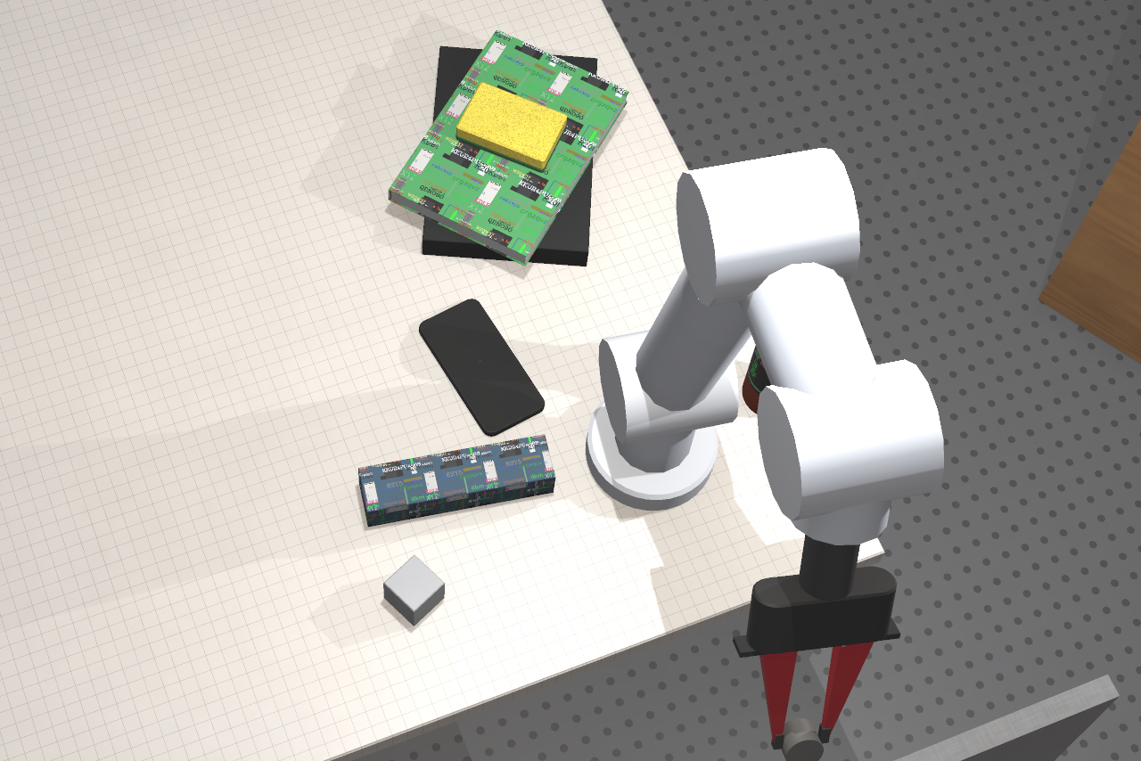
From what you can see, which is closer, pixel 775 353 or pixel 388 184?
pixel 775 353

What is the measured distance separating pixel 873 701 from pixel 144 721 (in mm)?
1148

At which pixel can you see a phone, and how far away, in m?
(481, 367), 2.070 m

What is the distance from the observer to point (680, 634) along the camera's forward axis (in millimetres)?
1980

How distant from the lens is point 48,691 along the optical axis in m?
1.89

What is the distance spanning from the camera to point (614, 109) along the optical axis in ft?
7.14

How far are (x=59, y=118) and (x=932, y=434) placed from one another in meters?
1.15

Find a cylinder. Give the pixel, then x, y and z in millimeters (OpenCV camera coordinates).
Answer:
(801, 741), at (191, 298, 1648)

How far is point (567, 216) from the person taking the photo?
2.13m

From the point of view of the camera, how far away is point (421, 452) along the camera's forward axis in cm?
203.0

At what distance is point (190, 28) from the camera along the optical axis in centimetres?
224.8

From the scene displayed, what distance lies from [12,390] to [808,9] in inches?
64.49

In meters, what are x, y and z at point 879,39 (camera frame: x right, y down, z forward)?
(0.495, -0.546, 3.198)

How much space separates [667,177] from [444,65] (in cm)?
27.6

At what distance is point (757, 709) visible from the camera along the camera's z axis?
2.67 meters

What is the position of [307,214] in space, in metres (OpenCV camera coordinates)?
(-0.282, -0.179, 2.149)

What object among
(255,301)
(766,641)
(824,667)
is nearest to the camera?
(766,641)

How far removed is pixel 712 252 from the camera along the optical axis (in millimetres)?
1433

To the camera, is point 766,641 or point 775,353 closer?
point 775,353
